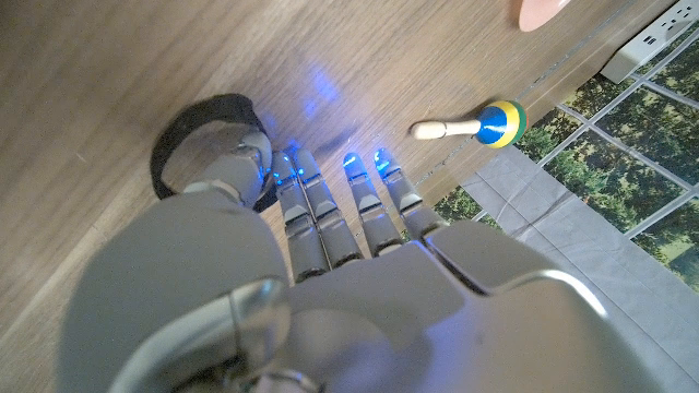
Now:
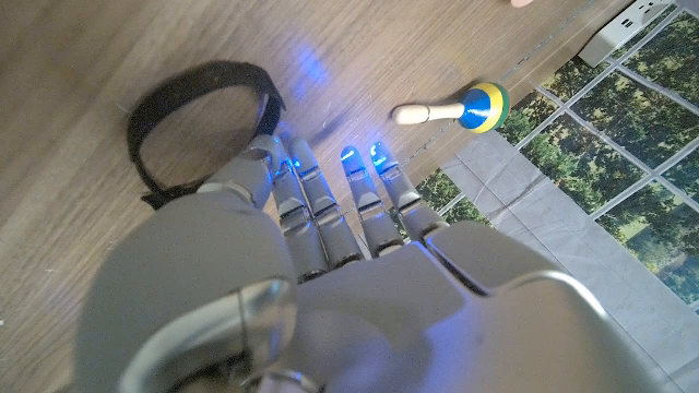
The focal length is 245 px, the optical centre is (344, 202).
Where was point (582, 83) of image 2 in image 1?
[607, 99]
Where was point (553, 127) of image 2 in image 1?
[577, 143]
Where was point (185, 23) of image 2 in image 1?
[247, 57]
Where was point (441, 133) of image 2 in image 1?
[460, 150]
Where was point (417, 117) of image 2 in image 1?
[435, 132]
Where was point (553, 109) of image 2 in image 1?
[576, 126]
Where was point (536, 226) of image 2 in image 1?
[565, 245]
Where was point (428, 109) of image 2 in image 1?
[445, 125]
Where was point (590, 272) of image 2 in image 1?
[629, 295]
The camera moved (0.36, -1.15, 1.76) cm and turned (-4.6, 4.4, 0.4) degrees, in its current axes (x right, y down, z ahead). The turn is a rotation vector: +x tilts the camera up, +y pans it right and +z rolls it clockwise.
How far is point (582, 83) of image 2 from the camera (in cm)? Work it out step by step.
Same point in image 1: (607, 99)
Lens distortion: small, but non-square pixels can throw off triangulation
Depth ~ 55.2 cm
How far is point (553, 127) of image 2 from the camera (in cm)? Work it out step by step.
Same point in image 1: (577, 143)
Lens distortion: small
With the camera's turn undone = (577, 143) rotated by (4.6, -4.4, -0.4) degrees = (548, 125)
Disparity in x = 548 - 553 = -5 px, too small to triangulate
Depth ~ 56.0 cm
